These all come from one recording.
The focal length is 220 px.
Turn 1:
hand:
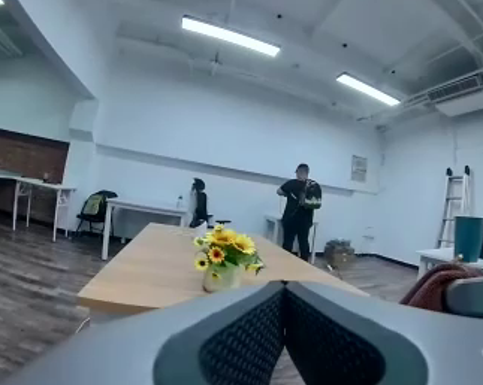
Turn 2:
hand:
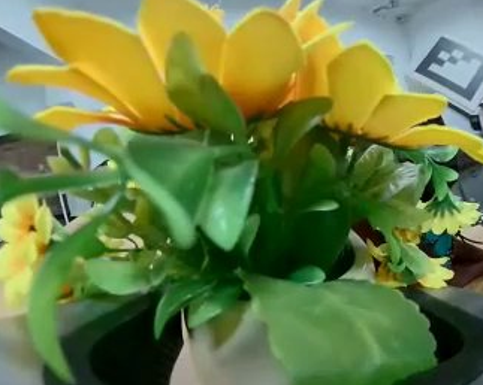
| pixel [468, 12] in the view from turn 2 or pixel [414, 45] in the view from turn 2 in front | Pixel [468, 12] in the view from turn 2. |
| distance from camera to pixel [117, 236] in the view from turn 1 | 3.47 m. |
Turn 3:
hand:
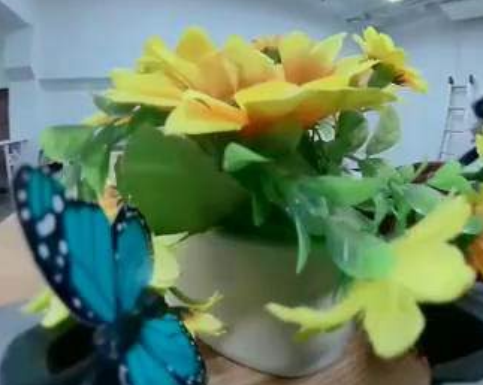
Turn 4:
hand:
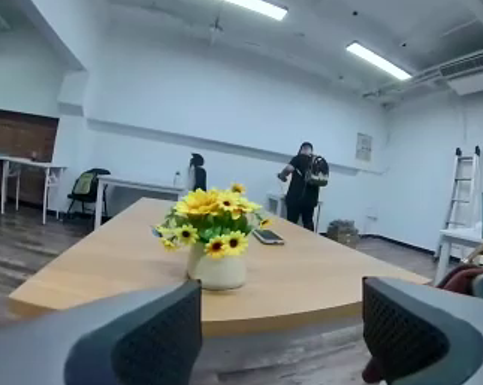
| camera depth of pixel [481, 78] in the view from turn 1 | 1.81 m. |
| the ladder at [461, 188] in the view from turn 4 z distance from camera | 2.60 m. |
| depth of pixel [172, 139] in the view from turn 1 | 3.58 m. |
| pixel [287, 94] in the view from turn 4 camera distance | 3.61 m. |
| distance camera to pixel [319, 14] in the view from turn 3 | 3.05 m. |
